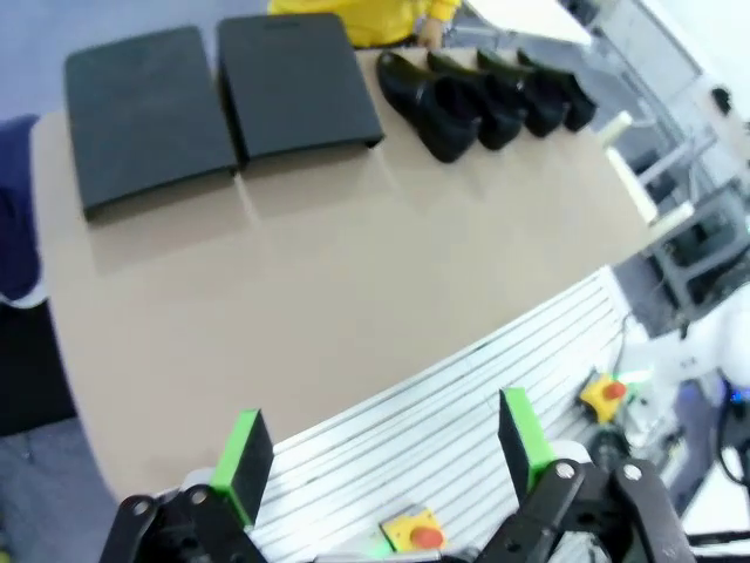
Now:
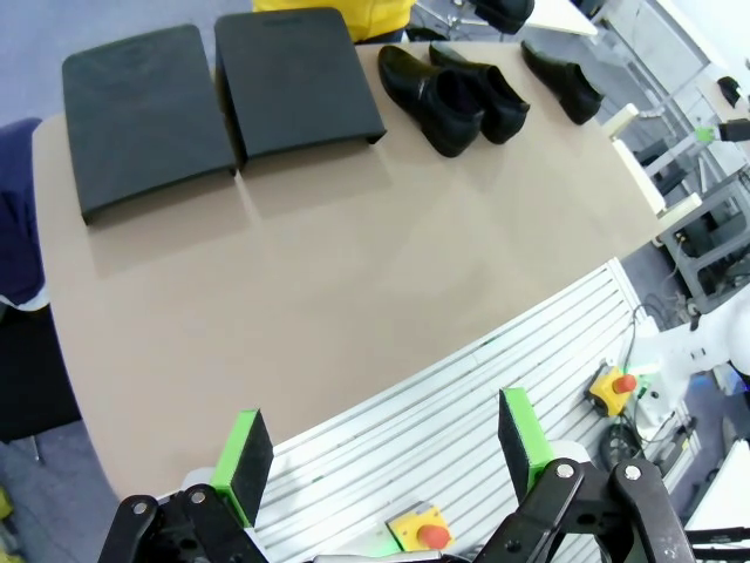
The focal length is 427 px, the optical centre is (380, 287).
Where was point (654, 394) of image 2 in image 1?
[643, 401]
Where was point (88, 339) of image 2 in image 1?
[85, 337]
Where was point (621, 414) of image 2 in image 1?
[611, 421]
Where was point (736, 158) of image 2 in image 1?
[727, 169]
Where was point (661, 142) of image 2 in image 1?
[653, 151]
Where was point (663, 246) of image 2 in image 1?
[652, 257]
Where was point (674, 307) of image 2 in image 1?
[662, 317]
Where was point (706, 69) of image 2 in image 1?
[698, 79]
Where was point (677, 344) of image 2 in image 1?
[668, 352]
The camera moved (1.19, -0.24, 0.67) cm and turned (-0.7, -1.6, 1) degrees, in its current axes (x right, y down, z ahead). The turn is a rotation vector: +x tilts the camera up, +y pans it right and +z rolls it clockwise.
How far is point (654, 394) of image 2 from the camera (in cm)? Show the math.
In image 1: (643, 401)
Lens distortion: too large to triangulate
Depth by eye ≈ 79.5 cm
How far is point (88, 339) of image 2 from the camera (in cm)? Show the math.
In image 1: (85, 337)
Lens distortion: too large to triangulate
Depth by eye ≈ 43.7 cm
